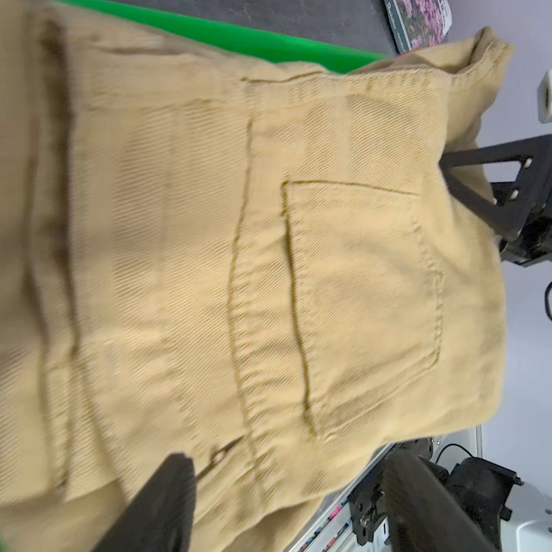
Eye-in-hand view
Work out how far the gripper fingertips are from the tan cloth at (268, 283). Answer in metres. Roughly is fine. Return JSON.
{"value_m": 0.09}

